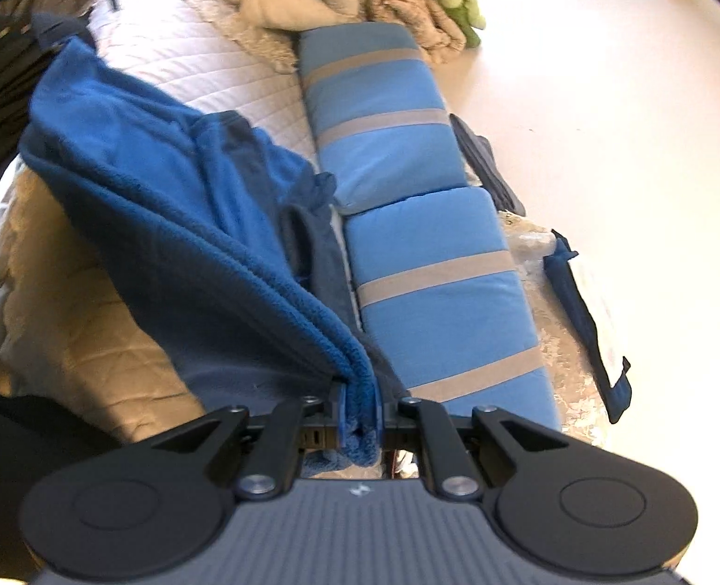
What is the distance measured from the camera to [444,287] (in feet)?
2.187

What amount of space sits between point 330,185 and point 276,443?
0.628m

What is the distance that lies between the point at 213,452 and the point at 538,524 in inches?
2.53

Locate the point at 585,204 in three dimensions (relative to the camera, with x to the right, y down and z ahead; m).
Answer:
(0.677, -0.269, 0.860)

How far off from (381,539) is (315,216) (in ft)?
1.880

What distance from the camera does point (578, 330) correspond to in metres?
0.661

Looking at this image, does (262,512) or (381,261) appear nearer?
(262,512)

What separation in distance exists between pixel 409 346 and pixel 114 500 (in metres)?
0.633

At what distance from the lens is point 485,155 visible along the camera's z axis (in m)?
0.836

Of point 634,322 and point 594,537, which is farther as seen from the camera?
point 634,322

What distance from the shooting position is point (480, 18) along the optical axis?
864mm

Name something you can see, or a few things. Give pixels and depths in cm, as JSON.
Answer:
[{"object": "white quilted bed", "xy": [182, 57], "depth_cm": 43.0}, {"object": "blue striped pillows", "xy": [404, 192], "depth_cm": 74.9}]

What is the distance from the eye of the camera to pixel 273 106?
688 millimetres

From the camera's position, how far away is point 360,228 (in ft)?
2.451

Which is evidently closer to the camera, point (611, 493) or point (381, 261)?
point (611, 493)

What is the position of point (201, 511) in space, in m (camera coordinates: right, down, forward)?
(-0.026, 0.036, 0.045)

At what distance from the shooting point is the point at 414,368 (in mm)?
645

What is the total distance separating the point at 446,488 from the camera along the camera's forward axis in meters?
0.054
